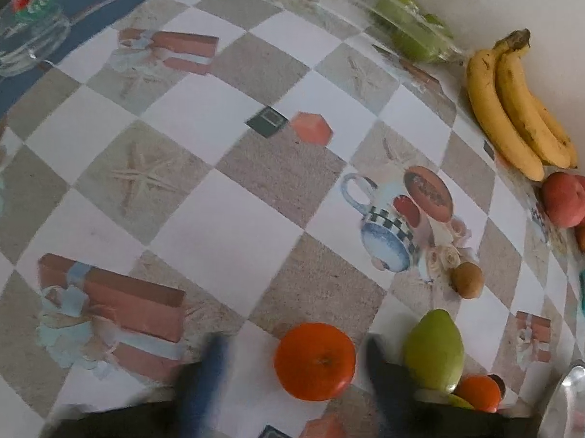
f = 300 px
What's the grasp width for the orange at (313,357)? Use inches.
Maybe 1.5 inches.
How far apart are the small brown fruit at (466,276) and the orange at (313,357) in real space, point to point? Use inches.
They're about 5.0 inches apart.
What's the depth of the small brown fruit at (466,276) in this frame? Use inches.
Roughly 7.1 inches from the viewpoint.
